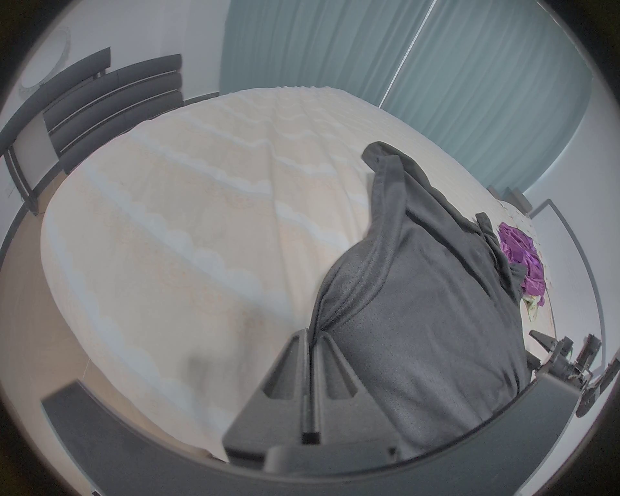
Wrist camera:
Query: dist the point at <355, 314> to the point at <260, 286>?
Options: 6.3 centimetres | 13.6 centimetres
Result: 6.3 centimetres
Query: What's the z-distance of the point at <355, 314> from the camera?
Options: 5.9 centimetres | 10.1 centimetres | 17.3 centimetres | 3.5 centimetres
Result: 10.1 centimetres
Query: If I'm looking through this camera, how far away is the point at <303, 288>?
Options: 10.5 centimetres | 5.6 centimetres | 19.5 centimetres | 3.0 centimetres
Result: 10.5 centimetres
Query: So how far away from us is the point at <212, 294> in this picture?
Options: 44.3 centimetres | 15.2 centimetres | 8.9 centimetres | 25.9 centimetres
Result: 8.9 centimetres
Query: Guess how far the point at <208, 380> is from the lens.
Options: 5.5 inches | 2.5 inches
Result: 2.5 inches
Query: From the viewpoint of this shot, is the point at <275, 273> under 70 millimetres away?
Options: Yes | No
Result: No
